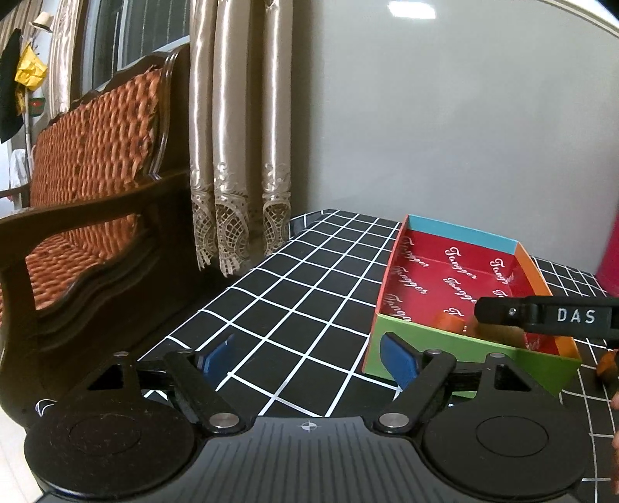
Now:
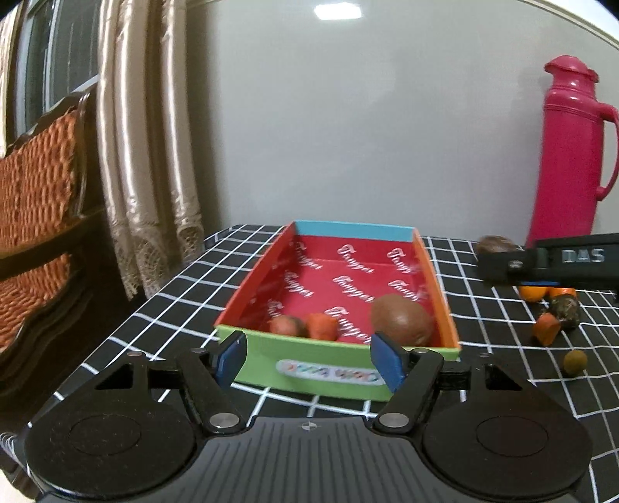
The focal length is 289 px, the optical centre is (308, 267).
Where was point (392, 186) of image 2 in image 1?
[488, 196]
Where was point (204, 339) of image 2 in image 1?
[323, 324]
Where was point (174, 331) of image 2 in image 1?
[286, 311]
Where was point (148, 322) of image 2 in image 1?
[252, 298]
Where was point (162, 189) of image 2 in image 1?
[254, 160]
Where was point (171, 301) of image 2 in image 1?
[276, 278]
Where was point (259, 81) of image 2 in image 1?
[367, 68]
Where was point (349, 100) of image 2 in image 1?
[457, 103]
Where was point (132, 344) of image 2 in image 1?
[234, 321]
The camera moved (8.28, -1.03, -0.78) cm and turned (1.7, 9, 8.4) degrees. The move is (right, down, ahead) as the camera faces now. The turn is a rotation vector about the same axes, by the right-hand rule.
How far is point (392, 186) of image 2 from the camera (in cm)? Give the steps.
In image 1: (488, 196)
Lens distortion: too large to triangulate
Estimated depth ≈ 51.5 cm
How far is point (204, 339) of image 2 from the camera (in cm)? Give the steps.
In image 1: (323, 324)
Lens distortion: too large to triangulate
Estimated depth ≈ 26.6 cm
